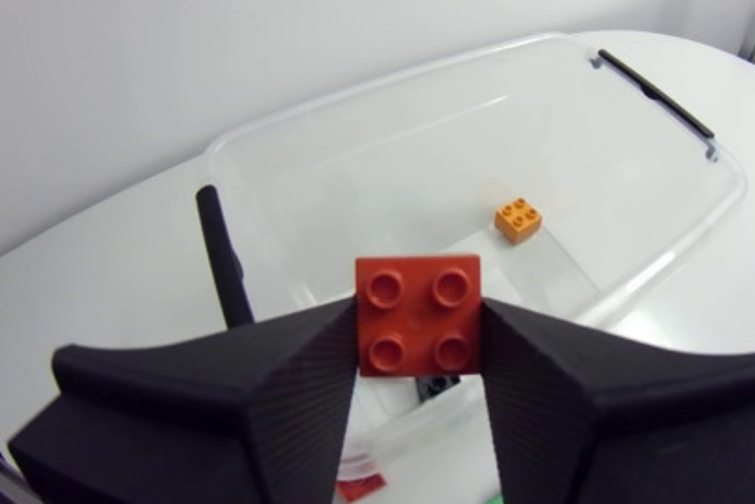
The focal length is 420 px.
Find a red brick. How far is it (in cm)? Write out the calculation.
Location: (419, 314)
Opposite edges: (418, 255), (418, 377)
Size in the image = 377 - 255 = 122 px
Actual size ≈ 3.1 cm
Depth = focal length · actual size / size in the image = 420 · 3.1 / 122 = 10.7 cm
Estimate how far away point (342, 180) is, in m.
0.275
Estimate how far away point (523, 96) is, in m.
0.312
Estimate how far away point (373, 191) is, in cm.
29.5
